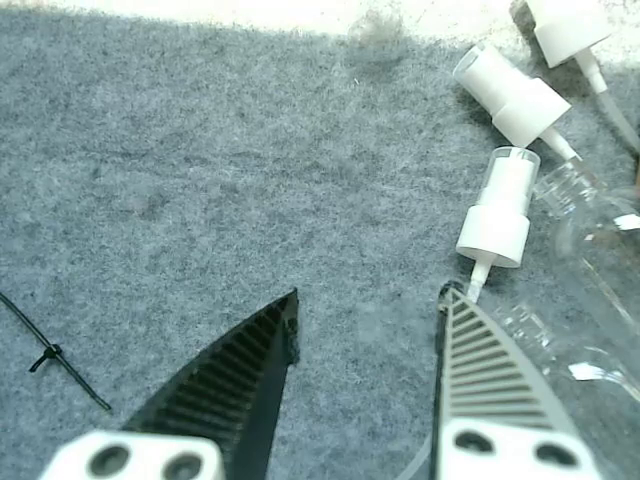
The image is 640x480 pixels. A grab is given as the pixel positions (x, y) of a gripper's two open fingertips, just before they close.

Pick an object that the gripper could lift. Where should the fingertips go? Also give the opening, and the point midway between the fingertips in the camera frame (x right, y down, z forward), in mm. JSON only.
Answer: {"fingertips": [[445, 187], [598, 166]], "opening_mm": 56, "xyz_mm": [77, -23, 172]}

